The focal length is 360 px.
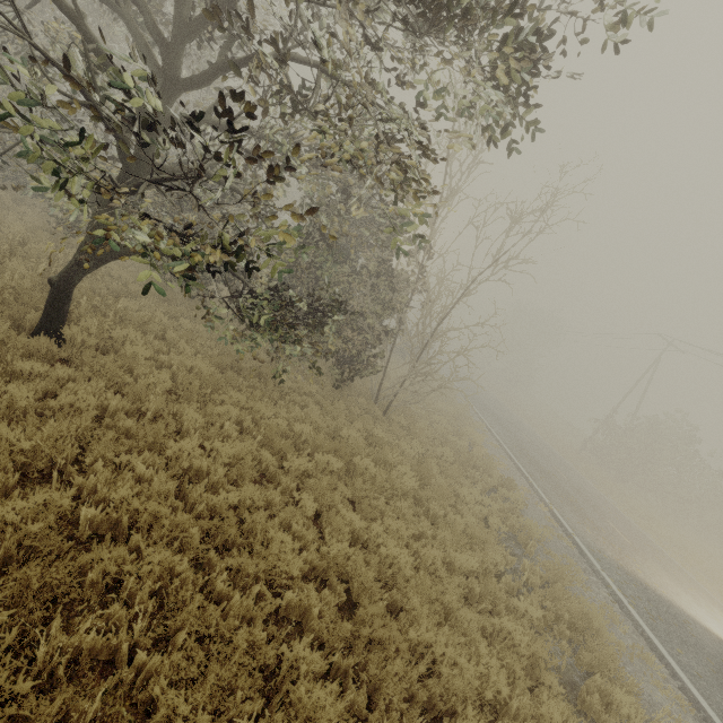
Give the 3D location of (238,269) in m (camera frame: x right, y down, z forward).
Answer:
(-4.01, -3.01, 11.83)

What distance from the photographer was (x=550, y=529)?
37.6 feet

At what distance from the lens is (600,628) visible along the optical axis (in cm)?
686

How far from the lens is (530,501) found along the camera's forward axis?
13.3m

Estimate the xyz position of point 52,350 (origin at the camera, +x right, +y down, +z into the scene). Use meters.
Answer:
(-5.46, -0.19, 6.39)

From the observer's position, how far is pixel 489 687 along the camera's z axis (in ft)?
15.3

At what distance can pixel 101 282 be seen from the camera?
10164 mm

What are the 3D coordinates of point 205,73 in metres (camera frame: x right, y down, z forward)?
(-2.60, -4.78, 6.01)

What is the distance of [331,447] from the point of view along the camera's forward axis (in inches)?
320

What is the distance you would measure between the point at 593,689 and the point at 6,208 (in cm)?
1966

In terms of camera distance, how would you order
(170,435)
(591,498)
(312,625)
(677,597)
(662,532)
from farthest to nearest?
(662,532) > (591,498) > (677,597) > (170,435) > (312,625)

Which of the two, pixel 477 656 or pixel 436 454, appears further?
pixel 436 454

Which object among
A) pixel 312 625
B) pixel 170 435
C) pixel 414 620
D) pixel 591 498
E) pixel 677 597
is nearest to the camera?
pixel 312 625

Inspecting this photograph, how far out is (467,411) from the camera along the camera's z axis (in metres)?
21.2

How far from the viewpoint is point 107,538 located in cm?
389

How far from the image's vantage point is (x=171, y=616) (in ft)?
12.2

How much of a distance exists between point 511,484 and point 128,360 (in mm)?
11514

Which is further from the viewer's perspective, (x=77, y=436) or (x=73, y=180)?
(x=77, y=436)

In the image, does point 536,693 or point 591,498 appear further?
point 591,498

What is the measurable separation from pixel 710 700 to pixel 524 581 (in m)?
3.79

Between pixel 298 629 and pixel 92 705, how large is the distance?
2.15 meters

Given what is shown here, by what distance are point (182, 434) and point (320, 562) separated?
3.35m
